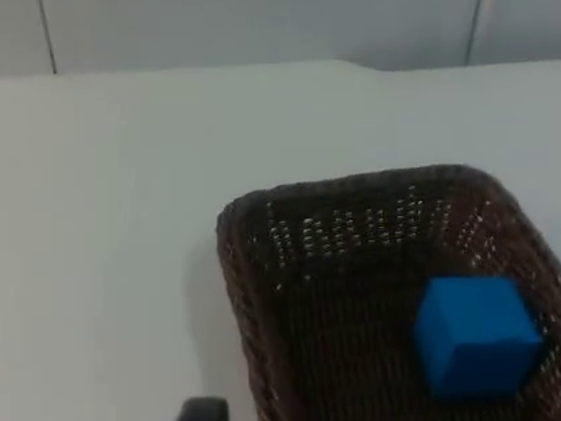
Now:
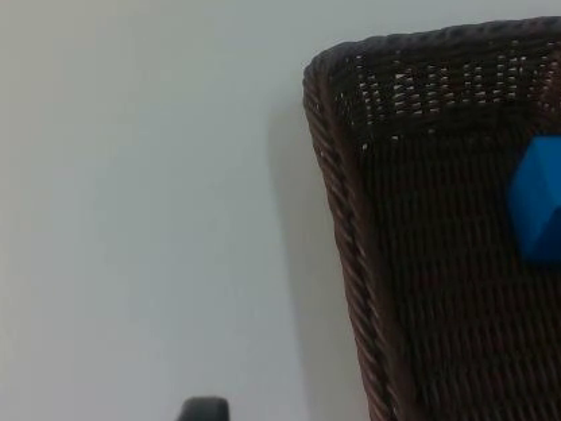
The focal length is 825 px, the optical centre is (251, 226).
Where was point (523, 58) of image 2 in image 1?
[421, 202]
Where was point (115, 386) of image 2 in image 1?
out of view
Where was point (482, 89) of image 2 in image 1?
[385, 231]
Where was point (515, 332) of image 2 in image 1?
out of view
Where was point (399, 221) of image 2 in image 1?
[314, 361]
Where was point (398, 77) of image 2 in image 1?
[307, 221]
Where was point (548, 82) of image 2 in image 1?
[444, 223]
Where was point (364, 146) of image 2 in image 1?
[278, 286]
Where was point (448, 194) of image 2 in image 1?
[359, 332]
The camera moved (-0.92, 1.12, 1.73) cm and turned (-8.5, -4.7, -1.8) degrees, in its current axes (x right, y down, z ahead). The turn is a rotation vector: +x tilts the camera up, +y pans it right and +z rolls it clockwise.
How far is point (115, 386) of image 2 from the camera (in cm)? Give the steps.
Same point in image 1: out of view, so can't triangulate
Depth ≈ 43.6 cm
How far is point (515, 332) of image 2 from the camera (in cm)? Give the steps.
Same point in image 1: out of view, so can't triangulate
Depth ≈ 44.1 cm
